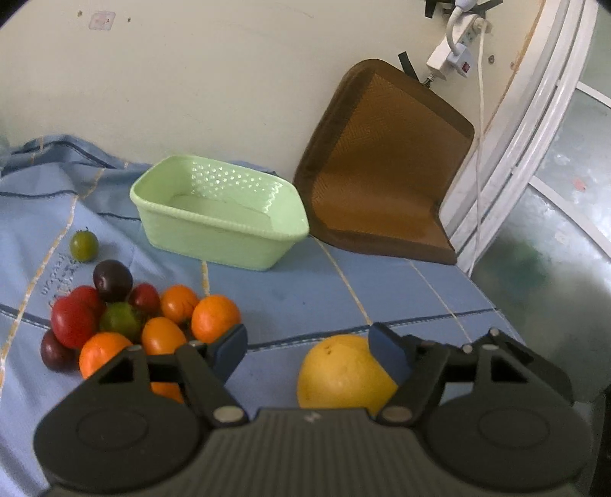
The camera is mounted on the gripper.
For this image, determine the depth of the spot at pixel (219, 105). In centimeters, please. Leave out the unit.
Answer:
33.2
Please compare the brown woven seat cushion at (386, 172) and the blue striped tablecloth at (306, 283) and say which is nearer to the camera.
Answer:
blue striped tablecloth
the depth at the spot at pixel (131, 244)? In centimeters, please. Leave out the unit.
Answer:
22.6
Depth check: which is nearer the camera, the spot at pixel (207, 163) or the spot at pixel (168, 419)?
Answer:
spot at pixel (168, 419)
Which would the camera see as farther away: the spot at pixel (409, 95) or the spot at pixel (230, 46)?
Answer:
spot at pixel (409, 95)
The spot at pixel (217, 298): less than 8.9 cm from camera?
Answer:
No.
